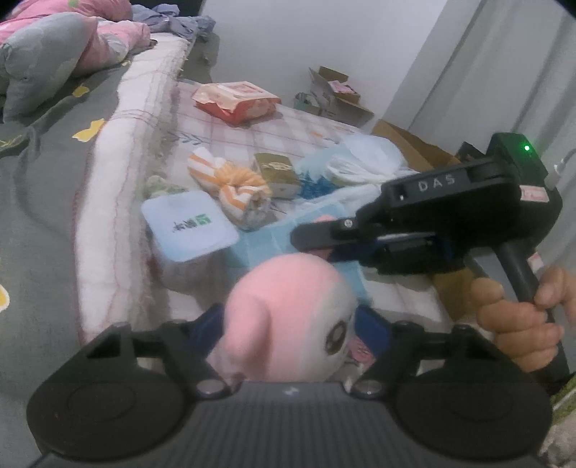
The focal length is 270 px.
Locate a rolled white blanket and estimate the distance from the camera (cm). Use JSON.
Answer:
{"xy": [119, 201], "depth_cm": 18.0}

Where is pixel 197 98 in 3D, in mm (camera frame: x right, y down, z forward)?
(-193, -294, 455)

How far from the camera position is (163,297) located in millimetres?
202

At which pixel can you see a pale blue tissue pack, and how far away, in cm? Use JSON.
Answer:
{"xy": [189, 225], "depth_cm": 19.0}

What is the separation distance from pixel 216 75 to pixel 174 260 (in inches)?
78.57

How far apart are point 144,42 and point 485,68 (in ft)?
6.195

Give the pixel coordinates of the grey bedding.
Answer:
(40, 180)

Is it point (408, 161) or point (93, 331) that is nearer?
point (93, 331)

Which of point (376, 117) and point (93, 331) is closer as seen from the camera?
point (93, 331)

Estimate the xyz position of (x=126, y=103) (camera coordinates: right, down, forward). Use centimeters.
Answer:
(-23.3, -19.9, 28.4)

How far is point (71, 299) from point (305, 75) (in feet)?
7.106

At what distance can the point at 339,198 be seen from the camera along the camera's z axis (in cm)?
30.5

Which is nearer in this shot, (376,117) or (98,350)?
(98,350)

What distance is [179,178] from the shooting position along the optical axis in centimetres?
30.6

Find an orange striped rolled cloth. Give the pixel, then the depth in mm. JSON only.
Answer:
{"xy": [234, 187], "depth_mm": 291}

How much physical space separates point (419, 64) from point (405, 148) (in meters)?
1.514

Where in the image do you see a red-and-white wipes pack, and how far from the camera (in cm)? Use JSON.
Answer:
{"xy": [234, 99], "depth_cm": 44.4}

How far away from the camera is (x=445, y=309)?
34.0cm

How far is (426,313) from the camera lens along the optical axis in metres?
0.319

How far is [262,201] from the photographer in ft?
0.934

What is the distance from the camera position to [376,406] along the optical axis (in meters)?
0.052

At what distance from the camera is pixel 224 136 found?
0.429 metres
